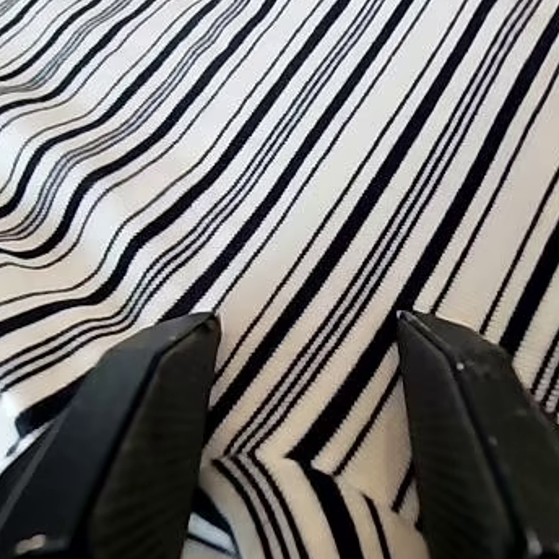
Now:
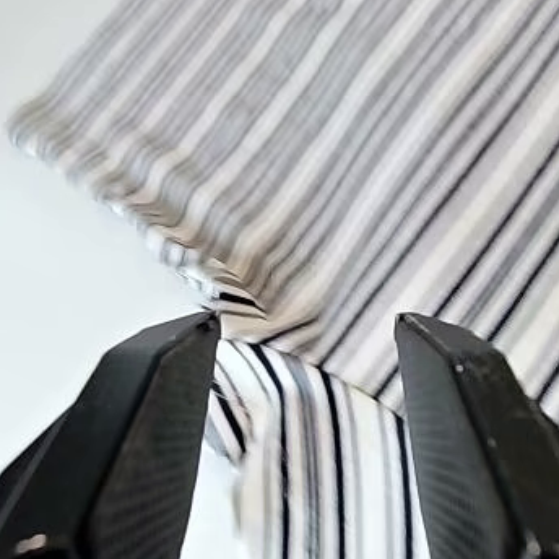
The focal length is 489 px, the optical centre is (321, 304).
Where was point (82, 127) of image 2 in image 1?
out of view
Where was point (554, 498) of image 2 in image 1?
on the gripper
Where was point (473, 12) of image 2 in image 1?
out of view
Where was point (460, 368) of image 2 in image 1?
on the gripper
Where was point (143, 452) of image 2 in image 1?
on the gripper
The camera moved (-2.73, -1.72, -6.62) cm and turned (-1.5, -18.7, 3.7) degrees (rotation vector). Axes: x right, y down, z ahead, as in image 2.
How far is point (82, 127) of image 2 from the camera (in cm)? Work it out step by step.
In image 1: out of view, so can't triangulate
Estimated depth: about 28.9 cm
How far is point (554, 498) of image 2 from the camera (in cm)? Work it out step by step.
In image 1: it moves with the camera, so can't triangulate
Estimated depth: about 5.6 cm
